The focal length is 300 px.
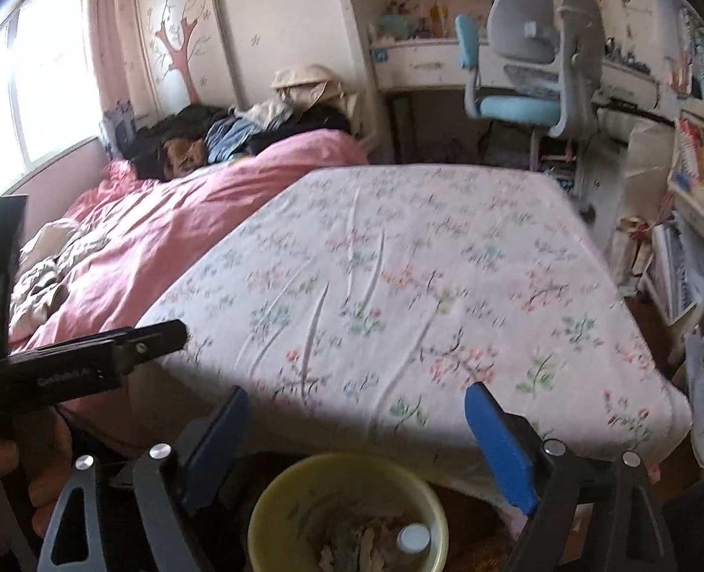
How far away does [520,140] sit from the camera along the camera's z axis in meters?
1.267

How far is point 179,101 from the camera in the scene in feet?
4.090

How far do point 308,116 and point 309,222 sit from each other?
793 millimetres

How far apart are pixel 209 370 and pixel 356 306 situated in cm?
13.4

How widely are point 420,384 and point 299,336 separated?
0.103 m

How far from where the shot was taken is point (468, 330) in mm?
203

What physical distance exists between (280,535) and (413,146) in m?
1.733

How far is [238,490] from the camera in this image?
0.426 metres

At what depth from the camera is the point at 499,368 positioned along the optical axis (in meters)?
0.169

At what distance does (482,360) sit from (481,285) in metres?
0.084

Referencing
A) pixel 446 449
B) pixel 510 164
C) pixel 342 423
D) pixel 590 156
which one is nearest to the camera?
pixel 446 449

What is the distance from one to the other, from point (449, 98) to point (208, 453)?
1760mm

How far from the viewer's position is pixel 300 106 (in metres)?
0.980

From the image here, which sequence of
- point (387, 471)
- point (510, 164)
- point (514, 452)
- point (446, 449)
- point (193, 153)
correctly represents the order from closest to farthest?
point (514, 452) → point (446, 449) → point (387, 471) → point (193, 153) → point (510, 164)

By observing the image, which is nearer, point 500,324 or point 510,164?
point 500,324

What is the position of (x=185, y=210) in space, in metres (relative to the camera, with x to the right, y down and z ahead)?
(-0.292, -0.139, 0.463)

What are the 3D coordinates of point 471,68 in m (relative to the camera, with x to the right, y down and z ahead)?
(0.330, -0.626, 0.639)

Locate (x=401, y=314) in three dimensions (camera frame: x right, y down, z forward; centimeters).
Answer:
(3.9, 2.2, 23.0)

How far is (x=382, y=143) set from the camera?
1.178m

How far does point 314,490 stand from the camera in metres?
0.325

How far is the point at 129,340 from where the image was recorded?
11.0cm

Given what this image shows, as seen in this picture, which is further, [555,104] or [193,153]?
[193,153]

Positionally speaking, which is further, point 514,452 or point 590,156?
point 590,156
